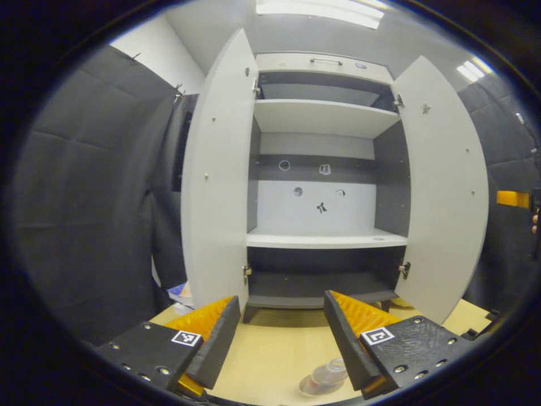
<question>farther from camera: the surface at (120, 220) than the surface at (151, 256)?</question>
<answer>No</answer>
<question>Does the surface at (129, 224) or the surface at (169, 219) sit farther from the camera?</question>
<answer>The surface at (169, 219)</answer>
<question>Check if the surface at (150, 159) is closer to camera than the surface at (276, 195).</question>
<answer>No</answer>
<question>Quick one: depth of the surface at (338, 211)?</question>
<answer>0.654 meters</answer>
<question>how far away is the surface at (169, 219) from the surface at (120, 220)</question>
<answer>0.308 meters</answer>
<question>How far is the surface at (129, 224) located from the surface at (276, 195)?</question>
<answer>0.805 meters</answer>
